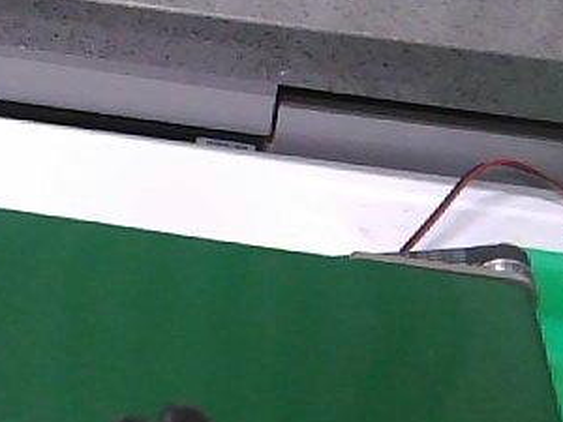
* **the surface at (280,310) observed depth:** 37.8 centimeters
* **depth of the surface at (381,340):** 37.2 centimeters
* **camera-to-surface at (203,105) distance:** 59.2 centimeters
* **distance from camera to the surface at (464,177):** 56.3 centimeters
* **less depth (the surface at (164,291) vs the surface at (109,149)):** the surface at (164,291)
